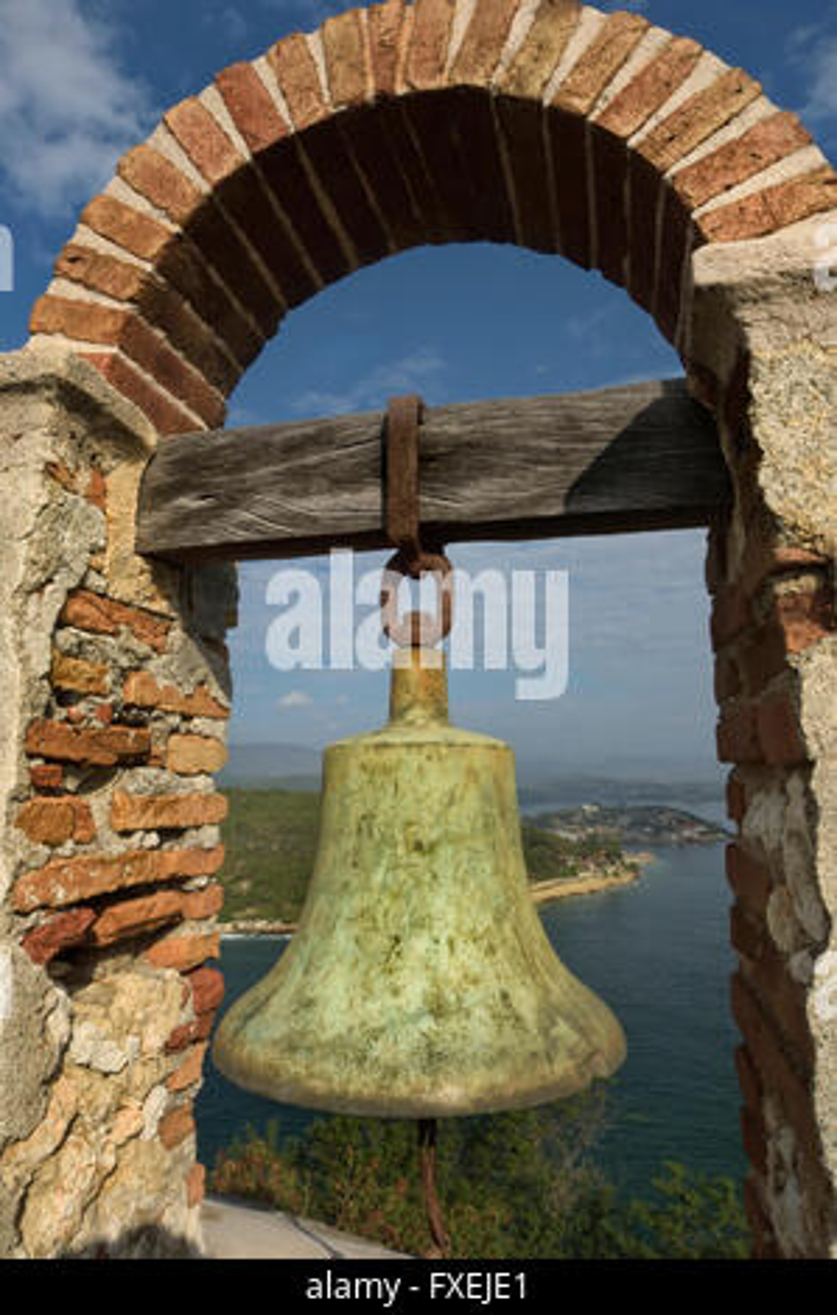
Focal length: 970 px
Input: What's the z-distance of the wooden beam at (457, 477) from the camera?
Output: 1.31 m
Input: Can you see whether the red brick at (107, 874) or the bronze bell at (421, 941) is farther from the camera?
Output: the red brick
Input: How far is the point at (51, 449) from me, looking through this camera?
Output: 1.30 m
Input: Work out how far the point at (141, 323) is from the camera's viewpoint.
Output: 1.44 m
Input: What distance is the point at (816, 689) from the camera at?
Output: 1.09 m
